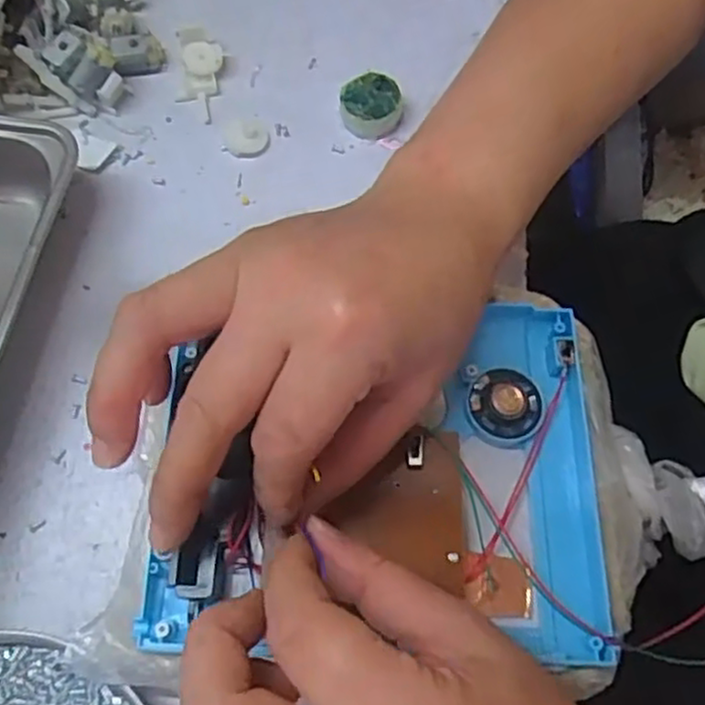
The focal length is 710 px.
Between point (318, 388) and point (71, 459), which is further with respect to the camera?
point (71, 459)

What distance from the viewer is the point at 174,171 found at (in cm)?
36.7

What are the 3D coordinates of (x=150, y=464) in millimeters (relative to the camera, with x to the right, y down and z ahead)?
(-81, 44, 288)

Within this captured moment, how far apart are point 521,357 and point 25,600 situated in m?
0.23

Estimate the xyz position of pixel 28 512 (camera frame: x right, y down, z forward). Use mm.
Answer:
(-137, 67, 305)

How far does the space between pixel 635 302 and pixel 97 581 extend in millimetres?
311

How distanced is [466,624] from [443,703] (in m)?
0.04

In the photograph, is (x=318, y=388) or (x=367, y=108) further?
(x=367, y=108)

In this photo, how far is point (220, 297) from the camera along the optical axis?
21.2cm

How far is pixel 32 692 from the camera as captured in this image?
0.870ft

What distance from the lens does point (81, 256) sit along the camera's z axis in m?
0.35

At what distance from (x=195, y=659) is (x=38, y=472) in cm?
15.5

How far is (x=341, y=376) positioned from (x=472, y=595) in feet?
0.37

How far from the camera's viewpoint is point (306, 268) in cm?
20.7

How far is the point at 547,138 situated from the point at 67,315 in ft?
0.76

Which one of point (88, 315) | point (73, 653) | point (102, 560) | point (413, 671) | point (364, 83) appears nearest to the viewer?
point (413, 671)

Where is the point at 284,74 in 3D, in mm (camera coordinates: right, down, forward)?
(-39, -159, 395)

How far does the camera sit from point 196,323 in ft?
0.69

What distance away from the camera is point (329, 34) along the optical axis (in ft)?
1.34

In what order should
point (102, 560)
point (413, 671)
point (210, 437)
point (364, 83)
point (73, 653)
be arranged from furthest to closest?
point (364, 83) → point (102, 560) → point (73, 653) → point (210, 437) → point (413, 671)

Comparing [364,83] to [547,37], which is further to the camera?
[364,83]

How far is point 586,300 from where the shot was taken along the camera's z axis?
0.41 m

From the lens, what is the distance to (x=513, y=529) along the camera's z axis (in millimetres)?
277
